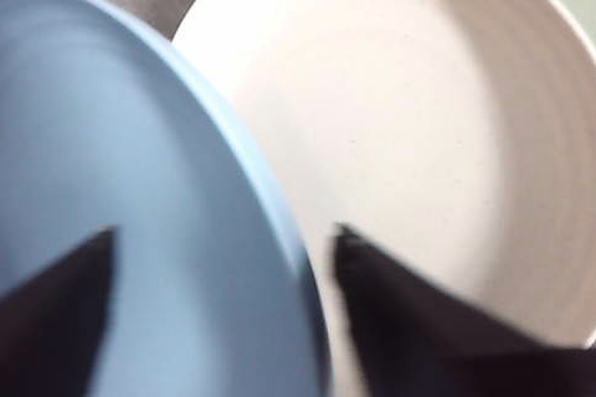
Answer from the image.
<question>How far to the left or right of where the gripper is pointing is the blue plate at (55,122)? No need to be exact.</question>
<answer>Left by 0.06 m.</answer>
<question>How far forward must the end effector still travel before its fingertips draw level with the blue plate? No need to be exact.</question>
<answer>0.06 m.</answer>
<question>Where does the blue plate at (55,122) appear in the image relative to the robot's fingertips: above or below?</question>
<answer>Above.</answer>
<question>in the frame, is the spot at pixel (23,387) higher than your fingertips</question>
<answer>No.</answer>
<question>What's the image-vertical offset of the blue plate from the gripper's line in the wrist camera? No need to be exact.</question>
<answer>Up by 0.01 m.</answer>
